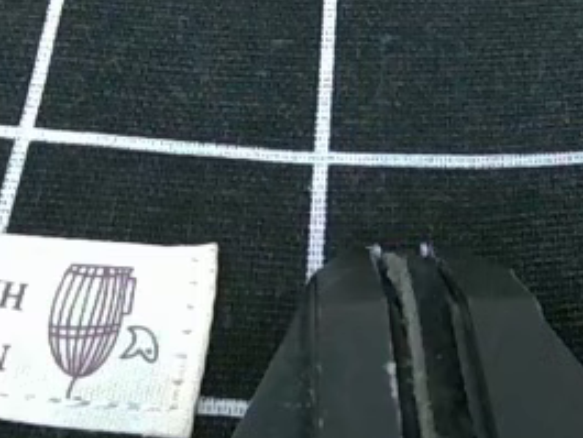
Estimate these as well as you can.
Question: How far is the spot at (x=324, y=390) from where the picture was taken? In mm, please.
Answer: 69 millimeters, roughly.

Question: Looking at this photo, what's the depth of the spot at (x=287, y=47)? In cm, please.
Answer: It's about 12.1 centimeters away.

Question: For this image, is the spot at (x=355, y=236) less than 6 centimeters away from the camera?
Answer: No.

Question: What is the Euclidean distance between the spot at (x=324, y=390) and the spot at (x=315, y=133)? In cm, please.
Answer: ~5.1 centimeters

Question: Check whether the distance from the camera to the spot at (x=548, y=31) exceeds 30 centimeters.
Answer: No.

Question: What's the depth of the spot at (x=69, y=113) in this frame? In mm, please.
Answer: 117 millimeters, roughly.

